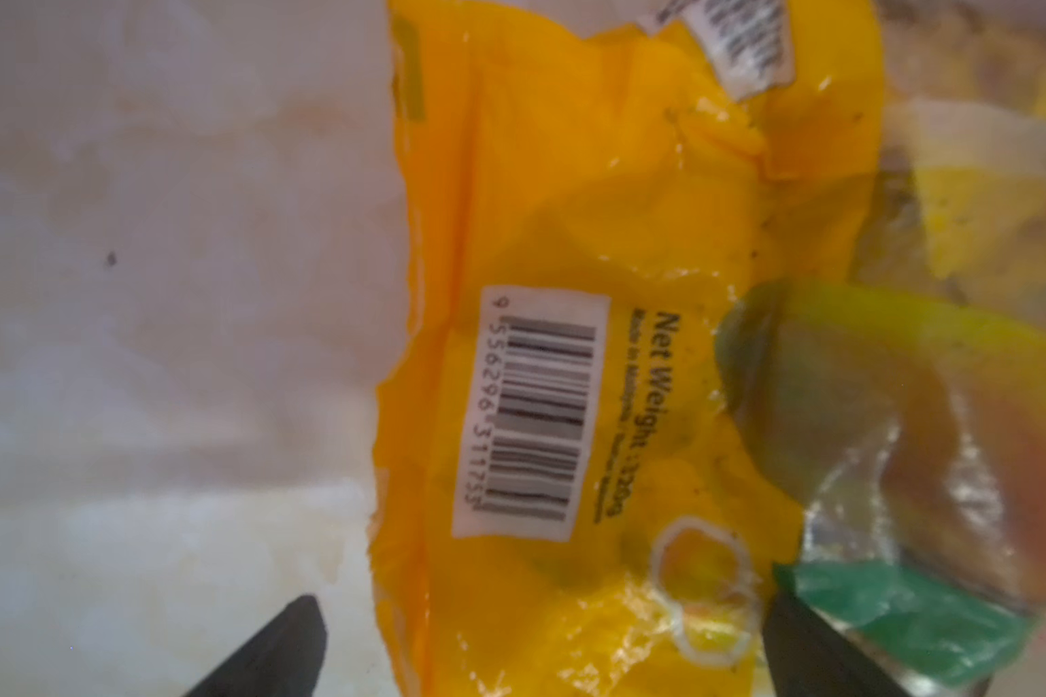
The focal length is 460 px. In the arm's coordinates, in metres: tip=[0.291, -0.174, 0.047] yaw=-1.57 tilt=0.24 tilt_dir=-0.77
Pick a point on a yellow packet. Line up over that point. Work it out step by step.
Yellow packet: pixel (630, 177)
Going straight down, the gripper lands at: (539, 626)
Error right in the picture: about 0.014 m
Error up in the picture: about 0.081 m
Picture right, in the arm's axes = (cos(yaw), sin(yaw)) = (cos(-1.57), sin(-1.57)) = (0.001, -1.000)
Picture up, in the arm's axes = (-sin(yaw), cos(yaw)) = (1.000, 0.001)
Move = error right * picture right + error up * picture up = 0.014 * (0.001, -1.000) + 0.081 * (1.000, 0.001) = (0.081, -0.014) m
Goal = tip + move = (0.291, -0.174) + (0.081, -0.014) = (0.372, -0.188) m
Distance to move = sqrt(0.081^2 + (-0.014)^2) = 0.082 m
Lined up already (within 0.02 m)? 0.082 >= 0.02, so no
